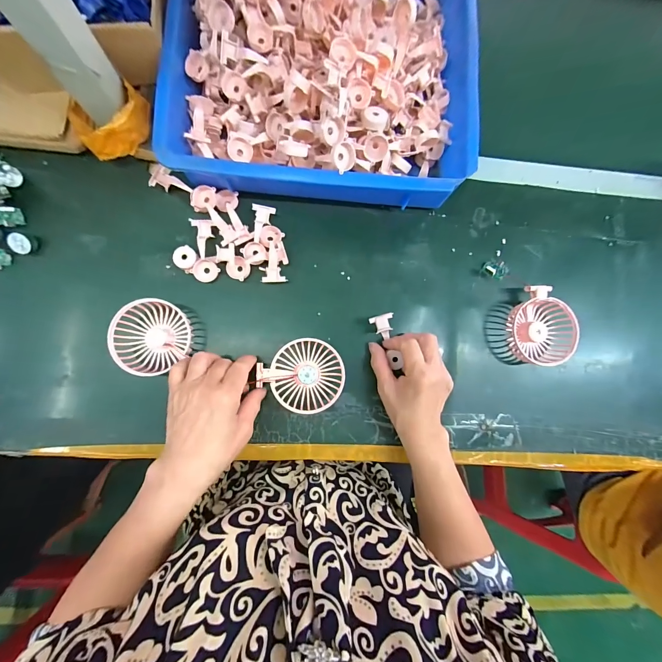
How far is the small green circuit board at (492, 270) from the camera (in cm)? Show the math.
Edges: (480, 270), (508, 270)
Actual size: about 3.9 cm
Apparent size = 508 - 480 = 28 px
Focal length: about 310 px
Depth = focal length * actual size / apparent size = 310 * 3.9 / 28 = 43.2 cm
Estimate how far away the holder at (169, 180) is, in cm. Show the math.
Edges: (149, 173), (216, 203)
Actual size: about 9.3 cm
Apparent size = sqrt((216 - 149)^2 + (203 - 173)^2) = 73 px
Depth = focal length * actual size / apparent size = 310 * 9.3 / 73 = 39.5 cm
